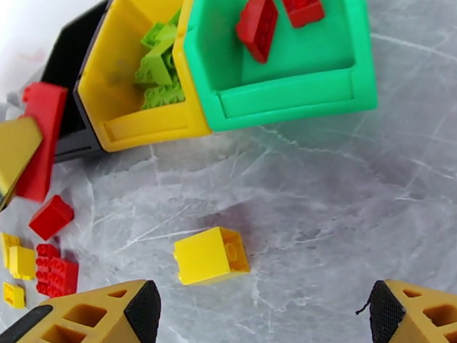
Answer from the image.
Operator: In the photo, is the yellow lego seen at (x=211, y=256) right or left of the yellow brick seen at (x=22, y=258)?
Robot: right
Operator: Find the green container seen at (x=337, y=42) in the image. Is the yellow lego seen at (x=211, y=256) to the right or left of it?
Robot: left
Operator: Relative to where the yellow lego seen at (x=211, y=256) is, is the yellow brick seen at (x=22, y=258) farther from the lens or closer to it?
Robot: farther
